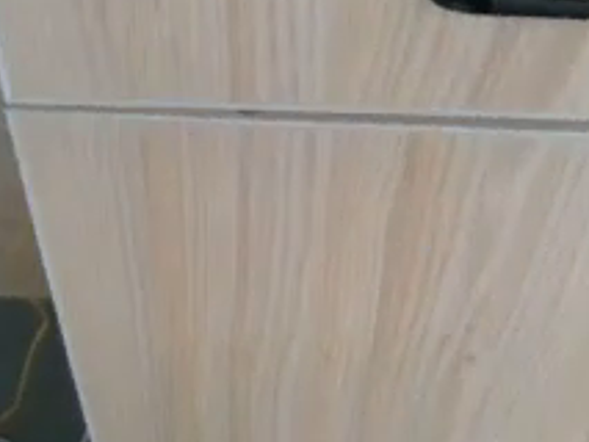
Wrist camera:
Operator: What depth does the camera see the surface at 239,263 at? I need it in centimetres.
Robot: about 47 centimeters
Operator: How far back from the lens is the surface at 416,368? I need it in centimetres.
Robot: about 56 centimeters
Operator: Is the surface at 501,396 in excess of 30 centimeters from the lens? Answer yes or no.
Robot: yes
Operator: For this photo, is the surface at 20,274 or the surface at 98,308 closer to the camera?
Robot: the surface at 98,308
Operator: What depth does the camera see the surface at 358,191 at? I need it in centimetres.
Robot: about 43 centimeters
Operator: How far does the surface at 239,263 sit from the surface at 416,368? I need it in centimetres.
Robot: about 15 centimeters
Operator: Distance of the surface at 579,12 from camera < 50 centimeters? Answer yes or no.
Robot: yes
